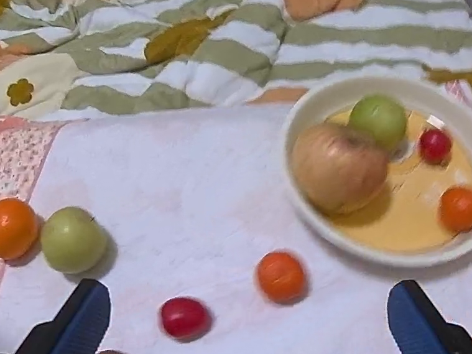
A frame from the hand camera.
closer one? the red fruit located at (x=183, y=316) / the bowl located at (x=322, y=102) The closer one is the red fruit.
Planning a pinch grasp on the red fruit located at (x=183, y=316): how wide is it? Around 34 millimeters across.
